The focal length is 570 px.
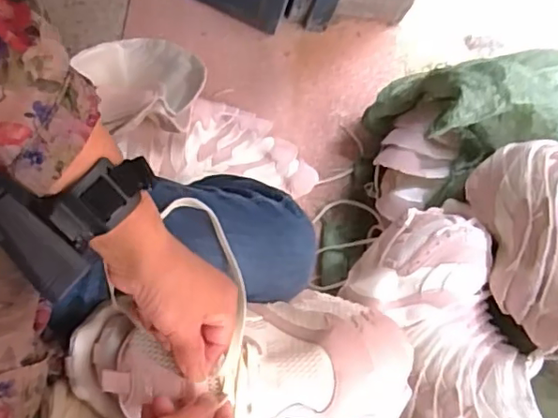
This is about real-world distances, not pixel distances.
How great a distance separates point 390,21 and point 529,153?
43.0cm

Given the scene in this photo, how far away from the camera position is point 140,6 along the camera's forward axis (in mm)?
1011

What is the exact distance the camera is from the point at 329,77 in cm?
104.3

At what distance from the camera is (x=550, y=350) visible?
713 millimetres

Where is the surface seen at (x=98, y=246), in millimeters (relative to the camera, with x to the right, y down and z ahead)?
(-114, 24, 349)

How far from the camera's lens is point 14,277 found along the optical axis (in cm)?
37.9

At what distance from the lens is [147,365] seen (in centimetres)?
41.0

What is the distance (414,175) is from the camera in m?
0.891

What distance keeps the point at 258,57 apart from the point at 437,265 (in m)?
0.508

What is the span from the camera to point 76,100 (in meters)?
0.310

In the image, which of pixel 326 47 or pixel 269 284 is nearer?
pixel 269 284

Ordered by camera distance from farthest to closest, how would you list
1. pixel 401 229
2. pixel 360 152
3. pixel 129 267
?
pixel 360 152
pixel 401 229
pixel 129 267

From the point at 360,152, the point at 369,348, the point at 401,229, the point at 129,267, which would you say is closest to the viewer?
the point at 129,267

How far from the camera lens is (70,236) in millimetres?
335

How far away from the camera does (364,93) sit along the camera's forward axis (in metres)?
1.033

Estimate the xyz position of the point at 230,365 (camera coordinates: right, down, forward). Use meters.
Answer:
(-0.037, 0.115, 0.417)

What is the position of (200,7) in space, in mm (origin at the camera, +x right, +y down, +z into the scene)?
(-144, -363, 1021)

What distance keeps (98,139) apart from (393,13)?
0.852m

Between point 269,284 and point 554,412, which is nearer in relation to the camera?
point 269,284

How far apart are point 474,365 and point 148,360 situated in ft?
1.496

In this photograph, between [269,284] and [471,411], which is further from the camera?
[471,411]

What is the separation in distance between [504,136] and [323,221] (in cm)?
28.8

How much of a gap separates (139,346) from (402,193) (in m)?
0.559
